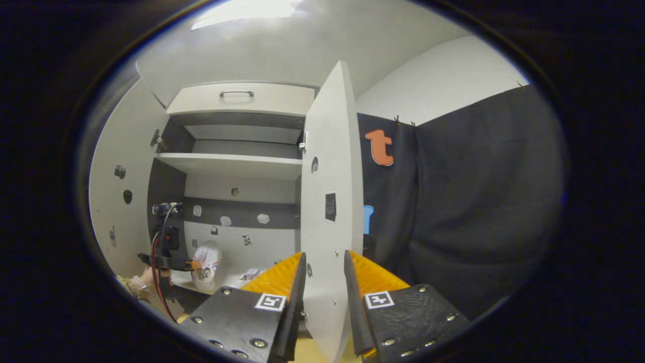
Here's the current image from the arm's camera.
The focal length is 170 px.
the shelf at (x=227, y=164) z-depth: 45 cm
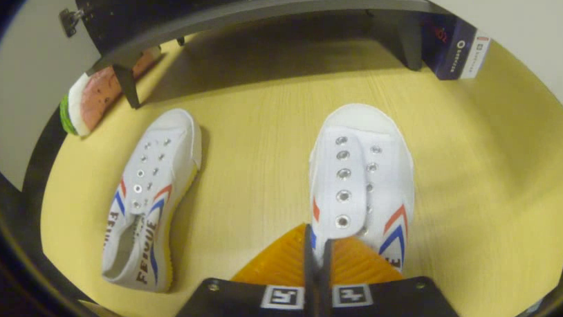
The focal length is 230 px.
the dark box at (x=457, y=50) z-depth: 19 cm
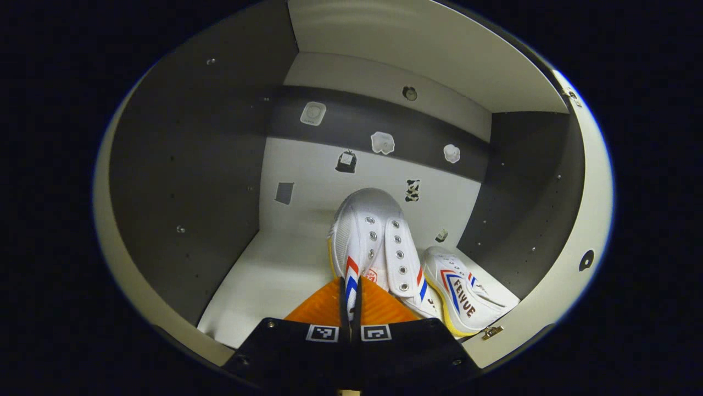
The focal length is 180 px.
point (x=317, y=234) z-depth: 35 cm
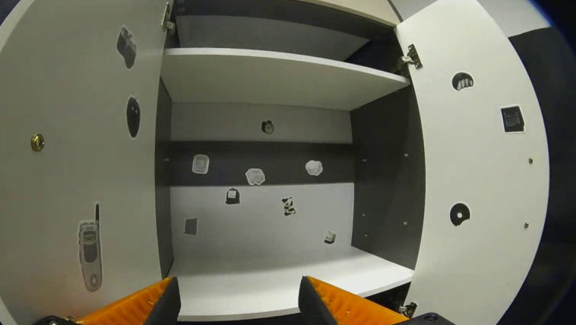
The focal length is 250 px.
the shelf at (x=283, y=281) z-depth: 43 cm
